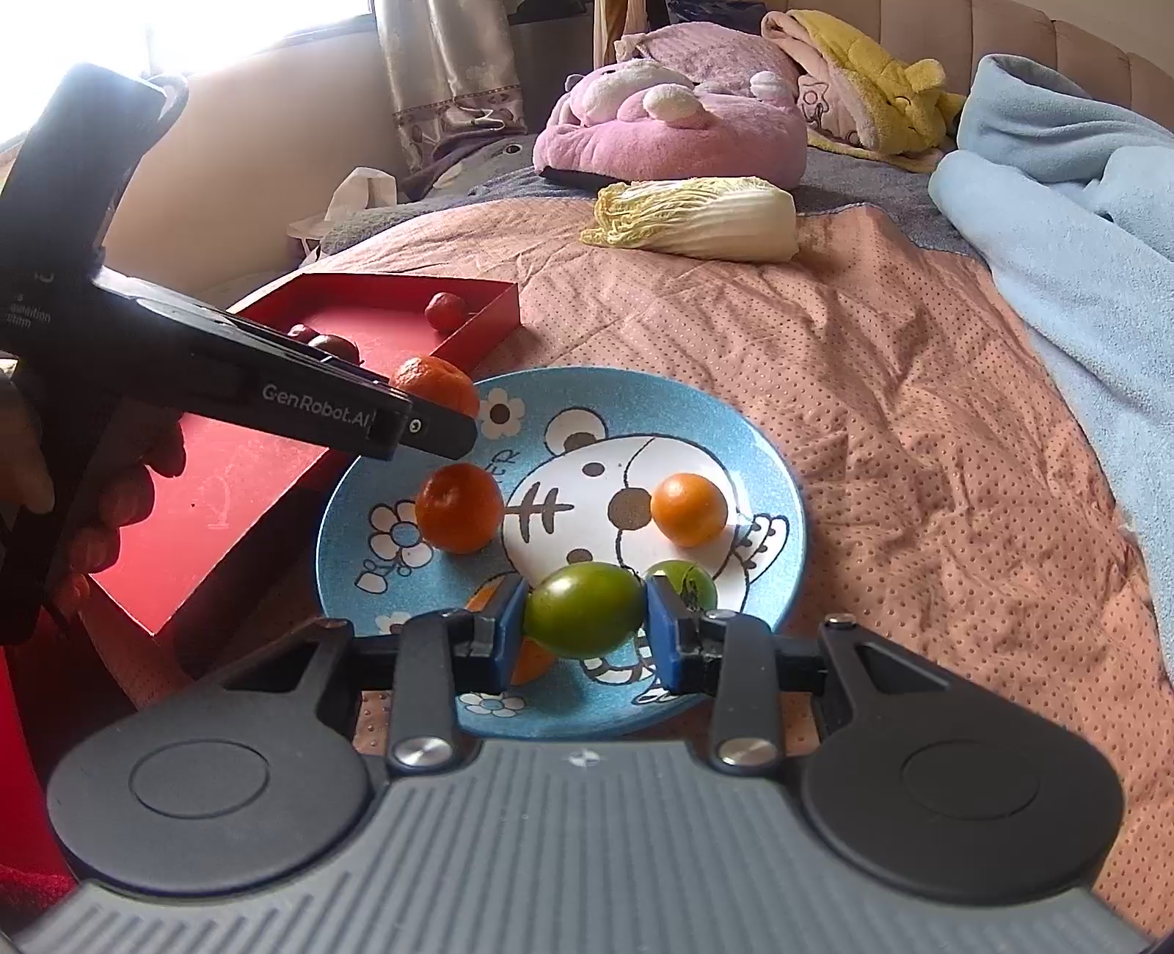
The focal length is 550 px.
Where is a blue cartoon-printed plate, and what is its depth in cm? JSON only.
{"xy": [577, 445], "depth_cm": 28.8}
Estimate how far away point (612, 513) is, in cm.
25.1
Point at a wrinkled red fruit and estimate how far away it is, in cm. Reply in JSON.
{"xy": [446, 312], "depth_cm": 38.3}
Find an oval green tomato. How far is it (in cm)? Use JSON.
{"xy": [585, 607], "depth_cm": 12.9}
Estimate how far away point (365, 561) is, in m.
0.220
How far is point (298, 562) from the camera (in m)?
0.227
